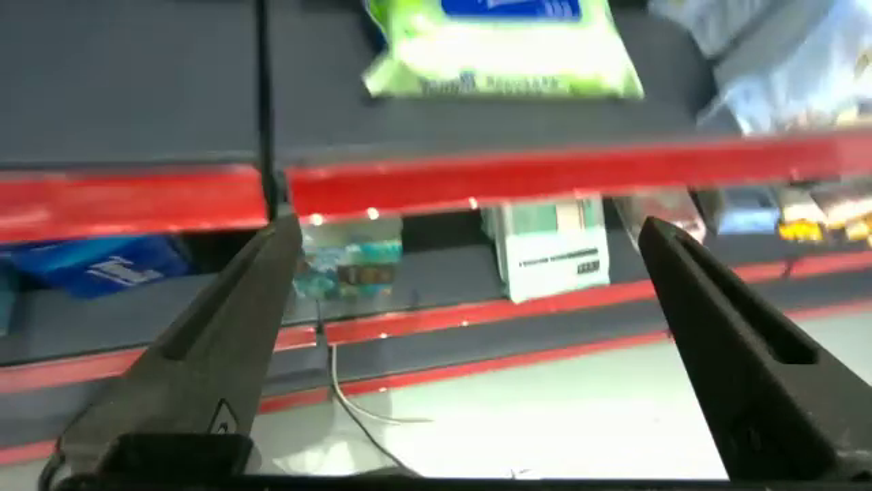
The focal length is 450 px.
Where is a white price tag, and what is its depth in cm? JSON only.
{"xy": [552, 246], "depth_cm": 72.4}
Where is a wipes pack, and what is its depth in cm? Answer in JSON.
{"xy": [497, 48], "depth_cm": 29.1}
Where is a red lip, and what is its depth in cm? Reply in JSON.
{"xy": [545, 177], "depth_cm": 33.0}
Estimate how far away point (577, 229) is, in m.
0.736
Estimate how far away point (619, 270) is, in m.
0.771
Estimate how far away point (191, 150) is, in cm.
26.6
